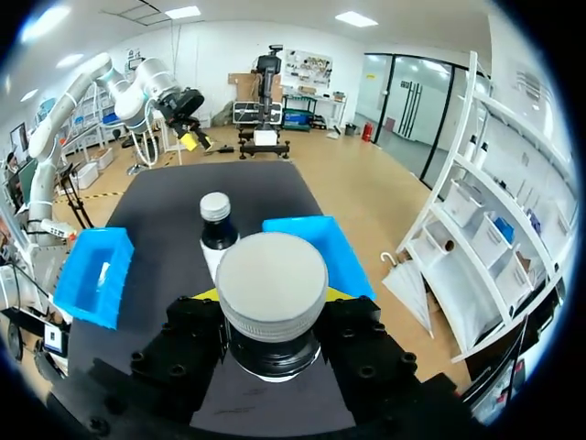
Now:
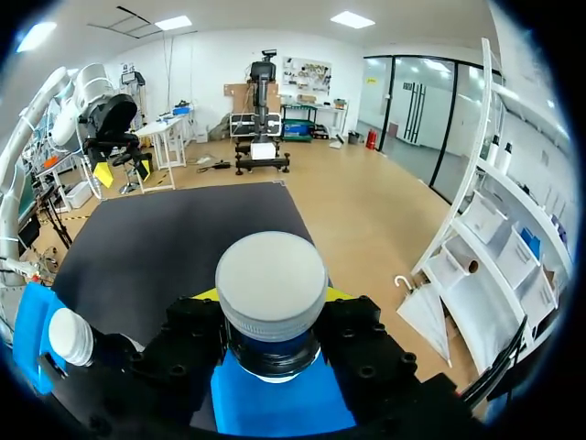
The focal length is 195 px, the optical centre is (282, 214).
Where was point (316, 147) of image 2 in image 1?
[314, 136]
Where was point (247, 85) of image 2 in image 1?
[252, 76]
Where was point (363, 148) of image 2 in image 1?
[359, 140]
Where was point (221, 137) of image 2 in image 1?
[223, 123]
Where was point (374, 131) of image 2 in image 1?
[370, 124]
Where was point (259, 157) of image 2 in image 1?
[262, 143]
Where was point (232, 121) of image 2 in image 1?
[235, 108]
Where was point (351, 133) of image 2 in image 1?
[348, 125]
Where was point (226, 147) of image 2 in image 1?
[228, 132]
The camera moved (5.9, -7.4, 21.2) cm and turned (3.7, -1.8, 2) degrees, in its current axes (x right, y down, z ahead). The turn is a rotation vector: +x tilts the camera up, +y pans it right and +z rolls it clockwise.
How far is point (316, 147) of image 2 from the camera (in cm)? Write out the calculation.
Match in image 1: (314, 136)
Lens distortion: small
With the camera's turn undone = (314, 136) rotated by (-3.7, 1.8, -2) degrees = (317, 149)
Shift in y = 149 − 147 = 2 px, too small to triangulate
Estimated depth ≈ 344.7 cm
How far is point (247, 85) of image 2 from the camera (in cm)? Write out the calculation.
Match in image 1: (252, 76)
Lens distortion: too large to triangulate
Estimated depth ≈ 313.8 cm
